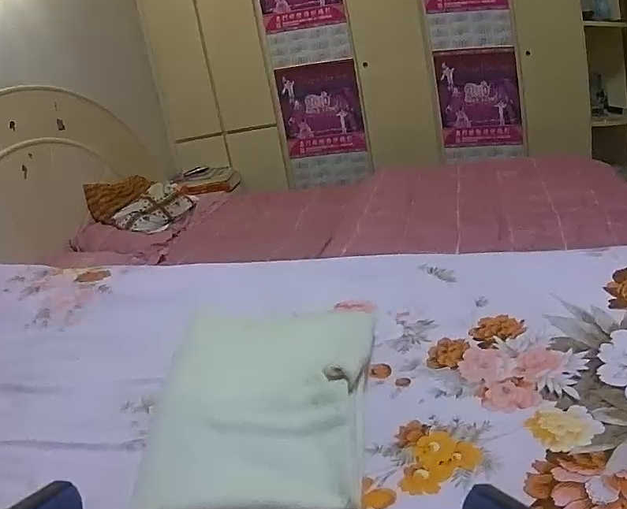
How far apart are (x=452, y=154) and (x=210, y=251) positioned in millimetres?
1356

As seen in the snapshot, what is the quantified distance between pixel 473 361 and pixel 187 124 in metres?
2.447

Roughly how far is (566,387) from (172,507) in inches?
13.57

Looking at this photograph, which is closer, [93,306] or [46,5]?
[93,306]

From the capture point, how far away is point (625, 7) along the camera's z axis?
253.4 centimetres

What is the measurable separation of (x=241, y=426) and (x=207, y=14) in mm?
2453

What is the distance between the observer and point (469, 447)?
422mm

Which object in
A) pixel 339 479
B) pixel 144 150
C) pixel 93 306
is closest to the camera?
pixel 339 479

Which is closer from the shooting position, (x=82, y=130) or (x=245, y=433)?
(x=245, y=433)

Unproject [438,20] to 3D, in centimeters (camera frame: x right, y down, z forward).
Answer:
(54.6, -103.5, 238.9)

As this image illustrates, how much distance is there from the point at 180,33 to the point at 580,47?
178.9cm

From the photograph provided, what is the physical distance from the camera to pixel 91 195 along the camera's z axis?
2.024m

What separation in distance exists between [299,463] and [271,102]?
7.934ft

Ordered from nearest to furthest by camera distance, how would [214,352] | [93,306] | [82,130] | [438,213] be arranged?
[214,352]
[93,306]
[438,213]
[82,130]

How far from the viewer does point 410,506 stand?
1.230 feet

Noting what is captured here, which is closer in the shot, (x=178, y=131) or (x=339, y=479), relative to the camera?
(x=339, y=479)

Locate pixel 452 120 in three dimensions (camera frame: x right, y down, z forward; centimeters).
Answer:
(62.1, -61.3, 256.0)

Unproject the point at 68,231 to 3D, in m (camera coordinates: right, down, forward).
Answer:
(-0.829, -0.099, 1.887)

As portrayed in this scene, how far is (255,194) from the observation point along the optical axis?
7.592 feet

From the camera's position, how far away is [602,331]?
0.544m

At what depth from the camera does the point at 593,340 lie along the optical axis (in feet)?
1.745

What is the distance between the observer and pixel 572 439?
408 millimetres

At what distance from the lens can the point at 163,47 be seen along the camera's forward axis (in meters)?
2.605
